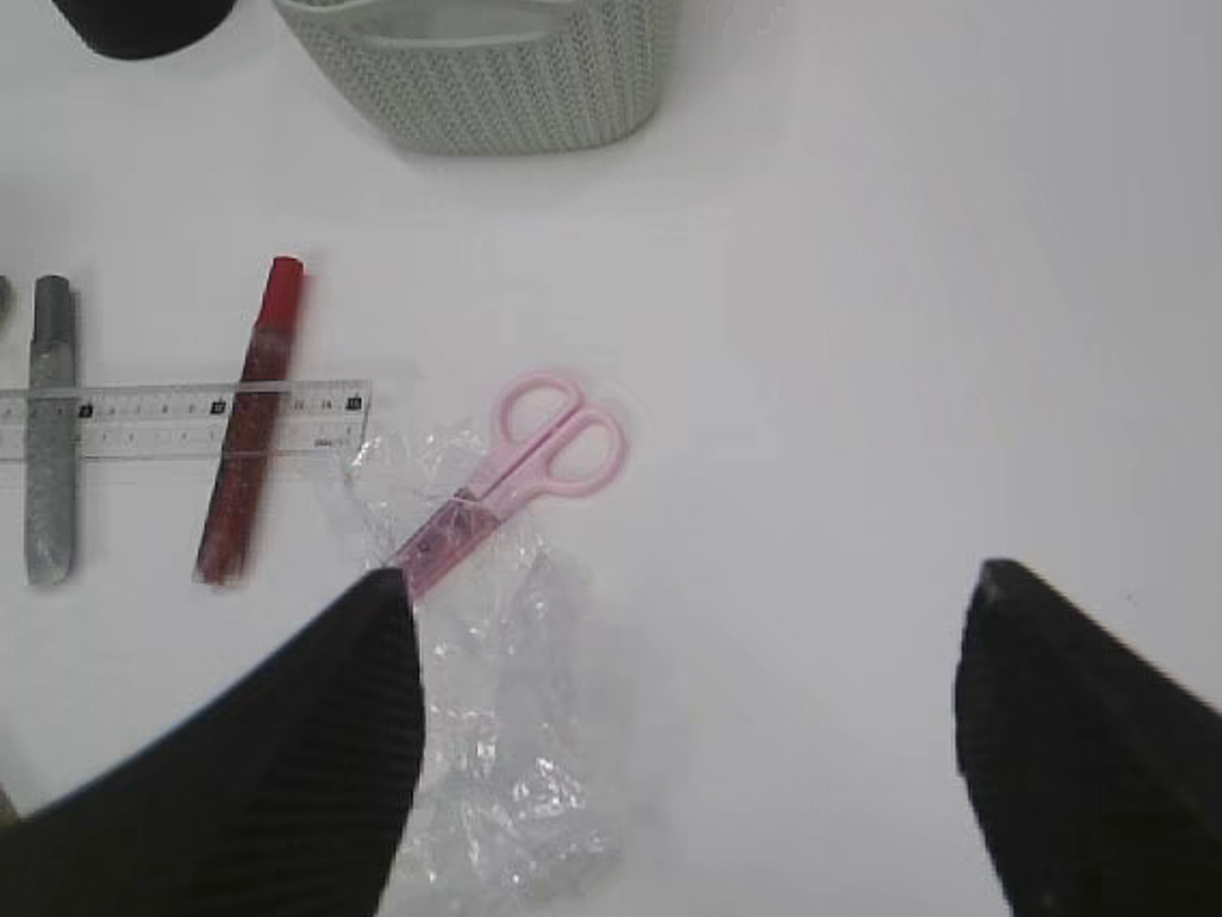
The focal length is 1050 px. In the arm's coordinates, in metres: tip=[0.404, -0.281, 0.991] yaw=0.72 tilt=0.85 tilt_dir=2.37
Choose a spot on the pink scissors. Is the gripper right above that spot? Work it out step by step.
Pink scissors: pixel (513, 476)
Going straight down, the gripper lands at: (738, 751)
Error right in the image ~ -0.076 m
Error up in the image ~ 0.093 m
Image right, in the arm's axes = (cos(yaw), sin(yaw)) = (cos(0.72), sin(0.72)) = (0.752, 0.659)
Image up, in the arm's axes = (-sin(yaw), cos(yaw)) = (-0.659, 0.752)
Move = error right * image right + error up * image up = -0.076 * (0.752, 0.659) + 0.093 * (-0.659, 0.752) = (-0.118, 0.020) m
Target = tip + move = (0.404, -0.281) + (-0.118, 0.020) = (0.286, -0.261) m
Distance to move = sqrt((-0.118)**2 + 0.020**2) = 0.120 m
Lined up (within 0.02 m)? 0.120 >= 0.02, so no
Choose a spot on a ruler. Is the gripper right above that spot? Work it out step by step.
Ruler: pixel (136, 422)
Going straight down, the gripper lands at: (738, 751)
Error right in the image ~ -0.213 m
Error up in the image ~ 0.116 m
Image right, in the arm's axes = (cos(yaw), sin(yaw)) = (cos(0.72), sin(0.72)) = (0.752, 0.659)
Image up, in the arm's axes = (-sin(yaw), cos(yaw)) = (-0.659, 0.752)
Move = error right * image right + error up * image up = -0.213 * (0.752, 0.659) + 0.116 * (-0.659, 0.752) = (-0.237, -0.053) m
Target = tip + move = (0.404, -0.281) + (-0.237, -0.053) = (0.167, -0.334) m
Distance to move = sqrt((-0.237)**2 + (-0.053)**2) = 0.243 m
Lined up (within 0.02 m)? 0.243 >= 0.02, so no
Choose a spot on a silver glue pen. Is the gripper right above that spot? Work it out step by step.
Silver glue pen: pixel (50, 435)
Going straight down, the gripper lands at: (738, 751)
Error right in the image ~ -0.243 m
Error up in the image ~ 0.112 m
Image right, in the arm's axes = (cos(yaw), sin(yaw)) = (cos(0.72), sin(0.72)) = (0.752, 0.659)
Image up, in the arm's axes = (-sin(yaw), cos(yaw)) = (-0.659, 0.752)
Move = error right * image right + error up * image up = -0.243 * (0.752, 0.659) + 0.112 * (-0.659, 0.752) = (-0.257, -0.076) m
Target = tip + move = (0.404, -0.281) + (-0.257, -0.076) = (0.147, -0.357) m
Distance to move = sqrt((-0.257)**2 + (-0.076)**2) = 0.268 m
Lined up (within 0.02 m)? 0.268 >= 0.02, so no
